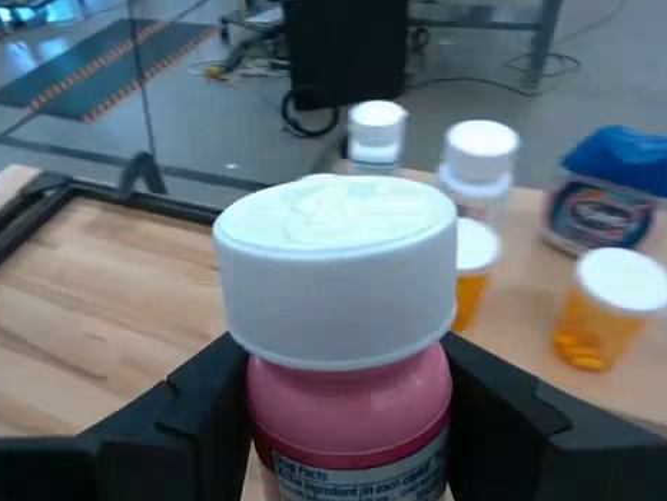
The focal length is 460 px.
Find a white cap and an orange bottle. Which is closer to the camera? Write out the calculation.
White cap: at (335, 278), depth ≈ 6.3 cm
Orange bottle: at (607, 308), depth ≈ 24.1 cm
Depths: 6.3 < 24.1
Answer: white cap
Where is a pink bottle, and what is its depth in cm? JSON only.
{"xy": [348, 392], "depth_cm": 7.1}
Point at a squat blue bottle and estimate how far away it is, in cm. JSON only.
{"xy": [611, 179], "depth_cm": 28.9}
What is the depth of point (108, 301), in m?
0.56
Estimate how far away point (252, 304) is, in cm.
6.9
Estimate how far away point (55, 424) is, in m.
0.45
